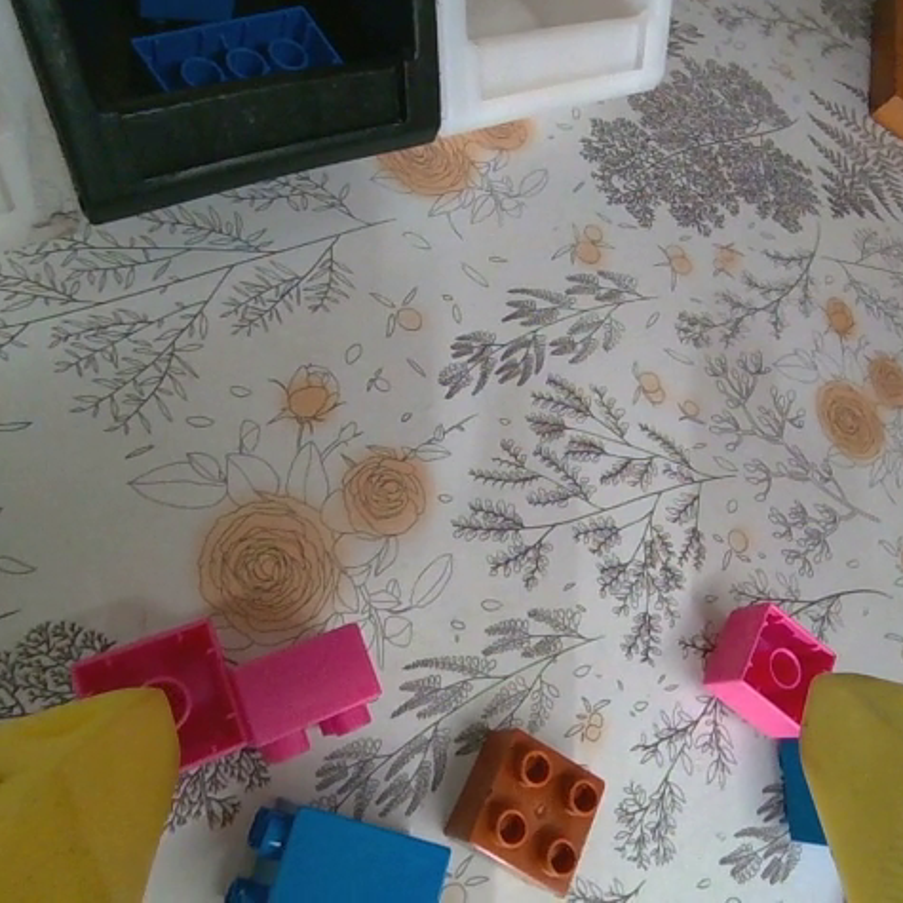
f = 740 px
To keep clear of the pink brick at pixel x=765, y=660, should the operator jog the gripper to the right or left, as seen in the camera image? left
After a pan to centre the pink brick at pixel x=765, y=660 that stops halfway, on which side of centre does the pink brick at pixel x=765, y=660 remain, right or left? right
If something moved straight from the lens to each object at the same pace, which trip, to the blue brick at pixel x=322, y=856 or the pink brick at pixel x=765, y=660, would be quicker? the blue brick
